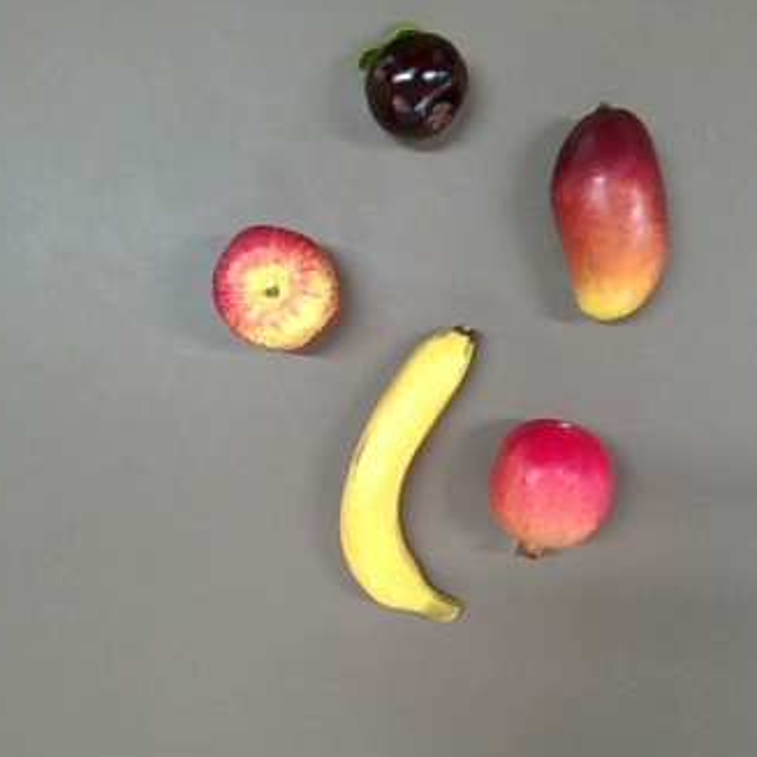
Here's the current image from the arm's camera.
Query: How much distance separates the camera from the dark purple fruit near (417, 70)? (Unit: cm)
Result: 51.1 cm.
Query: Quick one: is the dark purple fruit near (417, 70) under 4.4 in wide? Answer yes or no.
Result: Yes.
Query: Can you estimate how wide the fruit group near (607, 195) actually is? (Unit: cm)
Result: 6.4 cm.
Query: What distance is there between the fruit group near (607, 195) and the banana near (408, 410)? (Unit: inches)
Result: 6.8 in.
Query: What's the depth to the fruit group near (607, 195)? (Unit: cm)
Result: 51.5 cm.
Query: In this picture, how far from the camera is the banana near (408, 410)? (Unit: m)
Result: 0.553 m.
